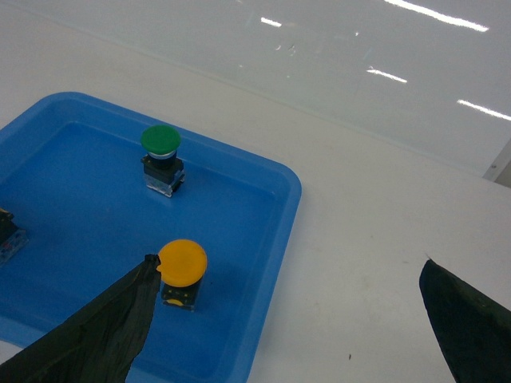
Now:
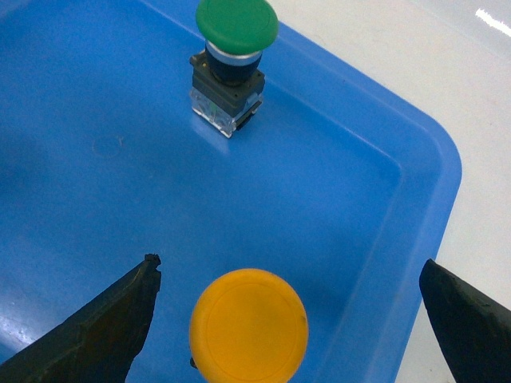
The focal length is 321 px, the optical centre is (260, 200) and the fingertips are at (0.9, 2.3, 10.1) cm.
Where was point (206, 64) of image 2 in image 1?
[150, 160]
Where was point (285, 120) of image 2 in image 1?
[203, 182]
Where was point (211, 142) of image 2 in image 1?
[160, 201]
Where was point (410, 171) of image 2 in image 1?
[279, 194]
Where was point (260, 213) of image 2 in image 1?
[195, 234]
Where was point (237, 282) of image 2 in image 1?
[172, 244]
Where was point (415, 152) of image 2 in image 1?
[278, 184]
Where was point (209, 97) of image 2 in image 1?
[154, 177]
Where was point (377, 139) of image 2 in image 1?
[257, 181]
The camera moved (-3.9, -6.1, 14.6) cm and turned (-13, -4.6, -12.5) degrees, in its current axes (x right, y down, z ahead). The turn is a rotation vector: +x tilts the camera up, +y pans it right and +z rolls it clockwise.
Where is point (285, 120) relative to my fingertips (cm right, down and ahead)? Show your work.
In image 1: (203, 182)
Lens distortion: small
Without the rotation = (203, 182) rotated by (13, 4.6, 12.5) degrees = (241, 98)
Shift in x = 241 - 285 = -44 px
Pixels from centre = 241 - 260 = -19 px
Depth = (focal length × move right - pixels from centre × move ahead) / shift = (321 × (-3.9) - (-19) × 14.6) / (-44) = (-1251.9 - (-277.4)) / (-44) = -974.5 / (-44) = 22.1 cm
Right of the camera = (x - centre x) × depth / focal length = (285 - 260) × 22.1 / 321 = 1.7 cm
Down from the camera = (y - centre y) × depth / focal length = (120 - 200) × 22.1 / 321 = -5.5 cm
Offset = (right, down, depth) - fingertips = (1.7, -5.5, 22.1) - (0.9, 2.3, 10.1) = (0.8, -7.8, 12.0) cm
Between the fingers? no
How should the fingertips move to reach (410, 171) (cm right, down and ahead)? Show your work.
In image 1: (279, 194)
Lens distortion: small
Without the rotation = (279, 194) rotated by (13, 4.6, 12.5) degrees = (315, 127)
Shift in x = 315 - 410 = -95 px
Pixels from centre = 315 - 260 = 55 px
Depth = (focal length × move right - pixels from centre × move ahead) / shift = (321 × (-3.9) - 55 × 14.6) / (-95) = (-1251.9 - 803) / (-95) = -2054.9 / (-95) = 21.6 cm
Right of the camera = (x - centre x) × depth / focal length = (410 - 260) × 21.6 / 321 = 10.1 cm
Down from the camera = (y - centre y) × depth / focal length = (171 - 200) × 21.6 / 321 = -2.0 cm
Offset = (right, down, depth) - fingertips = (10.1, -2.0, 21.6) - (0.9, 2.3, 10.1) = (9.2, -4.3, 11.5) cm
Between the fingers? no
